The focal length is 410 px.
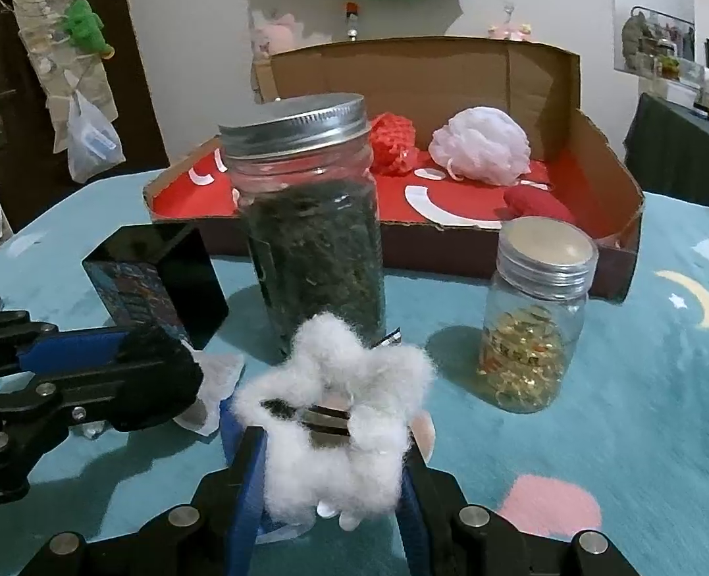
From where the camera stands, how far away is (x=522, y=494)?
13.6 centimetres

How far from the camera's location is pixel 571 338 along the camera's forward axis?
14.7 cm

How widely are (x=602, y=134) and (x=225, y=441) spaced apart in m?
0.329

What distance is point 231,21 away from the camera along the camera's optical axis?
3.940 feet

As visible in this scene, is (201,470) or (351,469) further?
(201,470)

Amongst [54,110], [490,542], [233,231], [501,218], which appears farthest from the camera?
[54,110]

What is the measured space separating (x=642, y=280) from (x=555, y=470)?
0.179m

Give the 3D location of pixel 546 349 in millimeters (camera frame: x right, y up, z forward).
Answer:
(77, -23, 148)

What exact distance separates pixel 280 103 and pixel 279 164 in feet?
0.140

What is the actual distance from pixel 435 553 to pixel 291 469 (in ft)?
0.166

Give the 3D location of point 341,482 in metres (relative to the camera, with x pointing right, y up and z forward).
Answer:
(-0.003, -0.049, 0.095)

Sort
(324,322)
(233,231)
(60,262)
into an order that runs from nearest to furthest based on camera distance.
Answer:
1. (324,322)
2. (233,231)
3. (60,262)

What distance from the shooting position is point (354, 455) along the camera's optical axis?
0.317 feet

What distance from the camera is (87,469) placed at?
0.156 meters

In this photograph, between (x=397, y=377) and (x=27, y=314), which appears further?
(x=27, y=314)

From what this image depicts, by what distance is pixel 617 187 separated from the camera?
0.227 m

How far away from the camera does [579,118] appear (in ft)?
1.092

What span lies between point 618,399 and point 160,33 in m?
1.806

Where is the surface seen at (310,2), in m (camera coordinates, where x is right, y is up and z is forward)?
(-0.123, 0.953, 1.097)

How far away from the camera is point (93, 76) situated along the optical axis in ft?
3.701

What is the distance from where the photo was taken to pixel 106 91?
1.214 meters

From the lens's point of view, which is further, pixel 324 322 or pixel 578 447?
pixel 578 447

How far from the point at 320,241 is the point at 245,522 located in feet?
0.334
